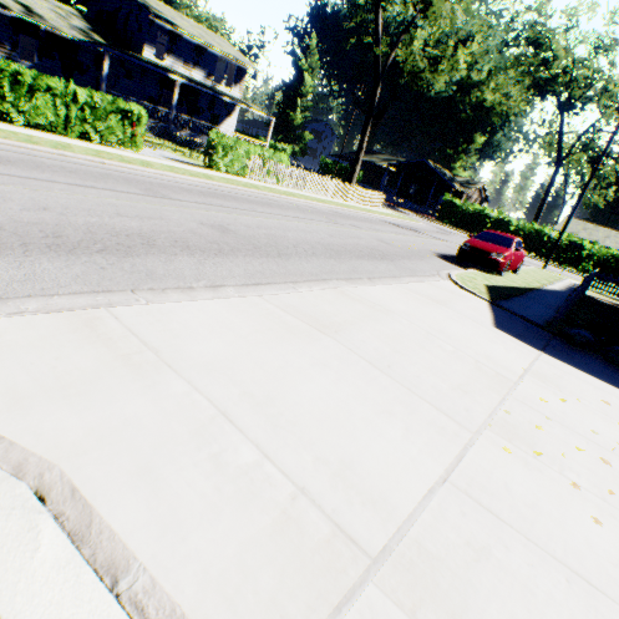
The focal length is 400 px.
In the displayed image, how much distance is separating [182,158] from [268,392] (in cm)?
2036

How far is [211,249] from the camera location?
23.2ft

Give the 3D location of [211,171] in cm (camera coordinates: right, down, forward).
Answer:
(-458, -647, 1862)

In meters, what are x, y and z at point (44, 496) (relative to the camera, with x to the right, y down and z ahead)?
(-1.30, 0.92, 2.00)

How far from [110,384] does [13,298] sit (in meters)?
1.56

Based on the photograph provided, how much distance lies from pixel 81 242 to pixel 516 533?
586cm

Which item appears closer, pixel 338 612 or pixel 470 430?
pixel 338 612

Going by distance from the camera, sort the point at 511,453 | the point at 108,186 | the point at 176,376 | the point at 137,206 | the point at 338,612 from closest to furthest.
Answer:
the point at 338,612 → the point at 176,376 → the point at 511,453 → the point at 137,206 → the point at 108,186

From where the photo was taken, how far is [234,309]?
4944 millimetres

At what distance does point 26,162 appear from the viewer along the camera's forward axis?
899 centimetres

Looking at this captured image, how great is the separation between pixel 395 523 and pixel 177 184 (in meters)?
12.3

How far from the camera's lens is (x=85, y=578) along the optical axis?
1.73 metres

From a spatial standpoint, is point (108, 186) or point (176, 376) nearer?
point (176, 376)

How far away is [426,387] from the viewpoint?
4578mm

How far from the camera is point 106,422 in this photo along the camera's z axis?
261 centimetres

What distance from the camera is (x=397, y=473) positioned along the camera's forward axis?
3.08 metres

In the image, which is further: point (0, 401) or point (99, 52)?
point (99, 52)

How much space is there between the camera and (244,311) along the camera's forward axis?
16.3ft

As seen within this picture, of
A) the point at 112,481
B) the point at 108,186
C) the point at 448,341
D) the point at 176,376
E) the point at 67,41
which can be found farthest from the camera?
the point at 67,41

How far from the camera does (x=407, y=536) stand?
2571mm

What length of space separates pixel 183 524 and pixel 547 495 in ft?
9.99

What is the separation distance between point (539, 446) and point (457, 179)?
60633 millimetres

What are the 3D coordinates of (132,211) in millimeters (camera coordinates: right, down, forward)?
(-3474, -1938, 7880)
